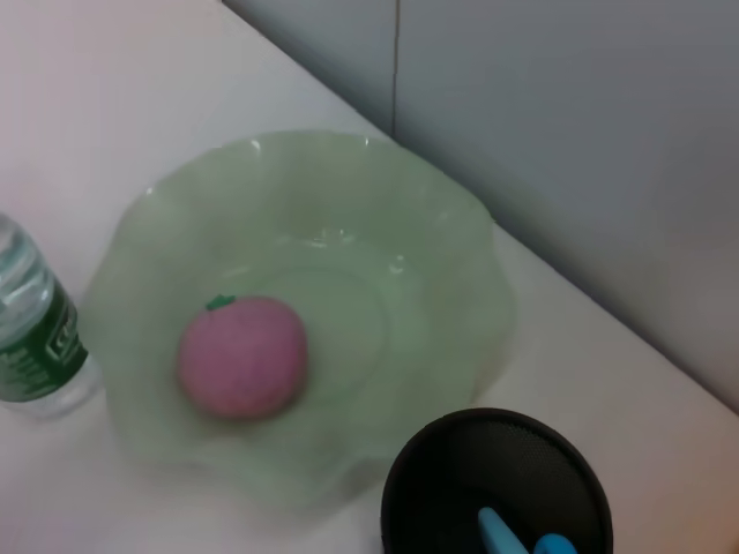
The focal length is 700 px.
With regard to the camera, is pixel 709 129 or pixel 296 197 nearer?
pixel 709 129

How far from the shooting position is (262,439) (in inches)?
14.52

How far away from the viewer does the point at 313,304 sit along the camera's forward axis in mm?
413

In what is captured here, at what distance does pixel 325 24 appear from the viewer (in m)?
0.497

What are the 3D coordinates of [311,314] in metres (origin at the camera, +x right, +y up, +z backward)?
(-0.039, -0.021, -0.410)

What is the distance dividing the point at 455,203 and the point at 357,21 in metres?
0.156

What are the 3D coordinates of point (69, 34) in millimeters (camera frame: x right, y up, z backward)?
(-236, 188, -542)

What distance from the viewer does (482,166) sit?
45.4 cm

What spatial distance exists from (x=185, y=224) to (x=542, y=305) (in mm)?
214

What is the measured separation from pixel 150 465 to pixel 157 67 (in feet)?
0.995

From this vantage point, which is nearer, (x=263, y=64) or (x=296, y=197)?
(x=296, y=197)

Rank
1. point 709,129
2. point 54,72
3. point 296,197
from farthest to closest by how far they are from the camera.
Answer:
point 54,72 → point 296,197 → point 709,129

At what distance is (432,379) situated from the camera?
0.371 meters

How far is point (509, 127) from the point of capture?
0.412 meters

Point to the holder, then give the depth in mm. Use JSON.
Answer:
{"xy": [498, 484], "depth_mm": 287}

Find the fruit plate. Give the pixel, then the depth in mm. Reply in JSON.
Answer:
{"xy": [439, 253], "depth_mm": 402}

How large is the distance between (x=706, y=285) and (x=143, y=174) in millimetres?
348

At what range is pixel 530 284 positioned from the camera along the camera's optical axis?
42.8 centimetres

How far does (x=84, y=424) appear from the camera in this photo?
37.4 cm
